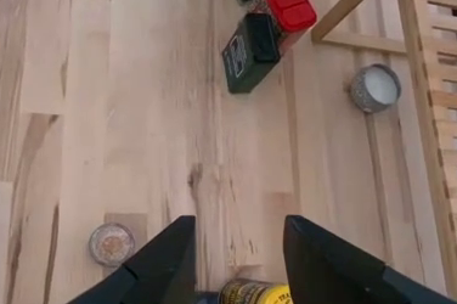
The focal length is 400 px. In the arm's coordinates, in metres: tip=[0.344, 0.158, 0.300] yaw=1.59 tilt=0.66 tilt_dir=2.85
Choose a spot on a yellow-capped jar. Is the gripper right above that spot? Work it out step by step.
Yellow-capped jar: at (254, 302)
Spot straight below the gripper: (143, 267)
Offset right in the image ≈ 0.085 m
Offset up in the image ≈ -0.030 m
Image right, in the arm's axes = (cos(yaw), sin(yaw)) = (cos(1.59), sin(1.59)) = (-0.019, 1.000)
Image up, in the arm's axes = (-sin(yaw), cos(yaw)) = (-1.000, -0.019)
Move = offset right · image right + offset up · image up = 0.085 · (-0.019, 1.000) + (-0.030) · (-1.000, -0.019) = (0.028, 0.086) m
Goal = tip + move = (0.344, 0.158) + (0.028, 0.086) = (0.372, 0.244) m
Distance to move = √(0.028² + 0.086²) = 0.090 m
Lined up (within 0.02 m)? 0.090 ≥ 0.02, so no
